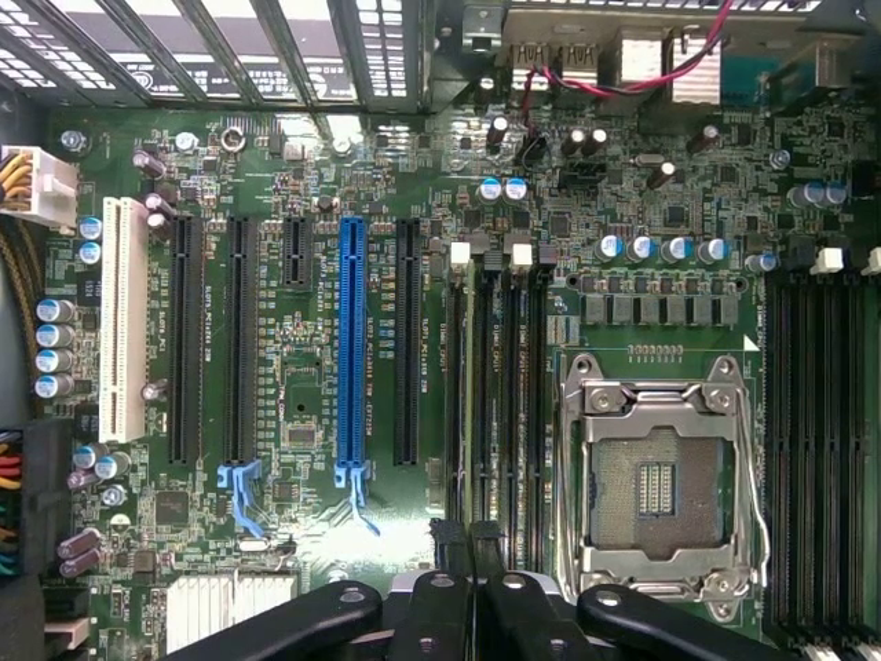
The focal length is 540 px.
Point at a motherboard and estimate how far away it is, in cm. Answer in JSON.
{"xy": [393, 327], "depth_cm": 20.6}
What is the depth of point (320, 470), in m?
0.204
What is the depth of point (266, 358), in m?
0.204
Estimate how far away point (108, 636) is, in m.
0.200
